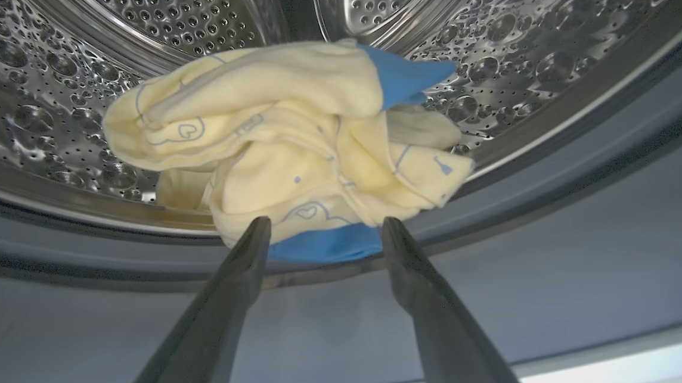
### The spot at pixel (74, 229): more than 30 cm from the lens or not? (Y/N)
N

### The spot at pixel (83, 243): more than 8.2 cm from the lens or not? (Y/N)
Y

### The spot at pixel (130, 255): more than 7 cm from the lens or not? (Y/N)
Y

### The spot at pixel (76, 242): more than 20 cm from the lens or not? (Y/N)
N

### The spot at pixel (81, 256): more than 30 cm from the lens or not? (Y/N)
N

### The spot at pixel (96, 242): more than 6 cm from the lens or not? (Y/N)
Y

